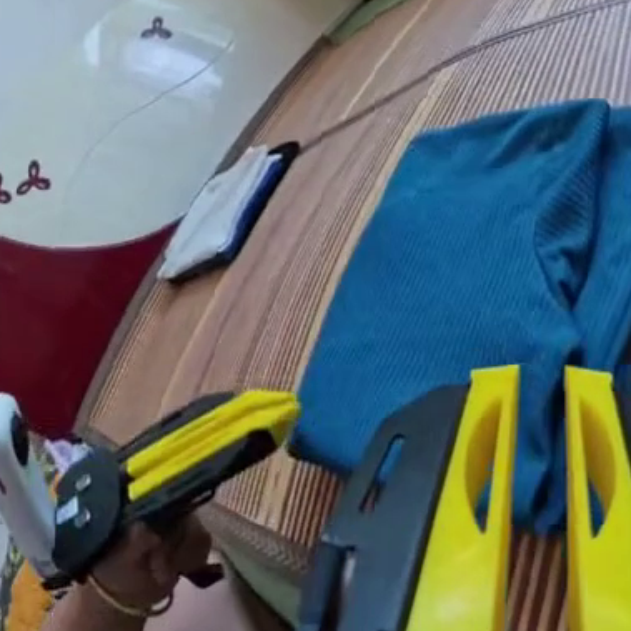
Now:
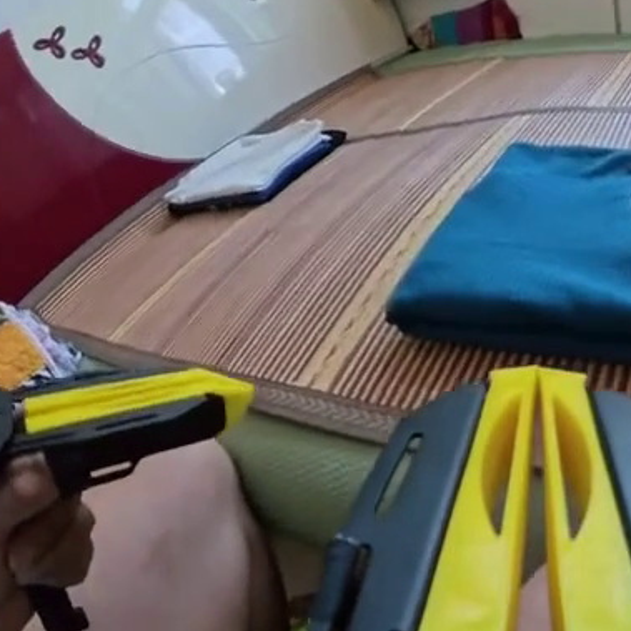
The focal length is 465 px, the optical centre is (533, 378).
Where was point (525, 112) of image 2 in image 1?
[455, 58]
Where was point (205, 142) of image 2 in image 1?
[184, 194]
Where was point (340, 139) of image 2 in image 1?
[292, 151]
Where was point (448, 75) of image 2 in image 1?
[393, 24]
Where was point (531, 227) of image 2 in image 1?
[411, 301]
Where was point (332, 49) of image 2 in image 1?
[277, 38]
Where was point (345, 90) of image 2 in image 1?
[306, 73]
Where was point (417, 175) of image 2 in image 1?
[341, 201]
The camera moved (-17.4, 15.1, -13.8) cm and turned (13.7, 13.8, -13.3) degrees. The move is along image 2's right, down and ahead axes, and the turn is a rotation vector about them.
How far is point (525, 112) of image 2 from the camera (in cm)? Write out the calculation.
In image 1: (455, 58)
Lens distortion: too large to triangulate
Depth by eye ≈ 87.7 cm
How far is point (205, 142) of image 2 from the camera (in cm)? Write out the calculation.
In image 1: (184, 194)
Lens distortion: too large to triangulate
Depth by eye ≈ 103.5 cm
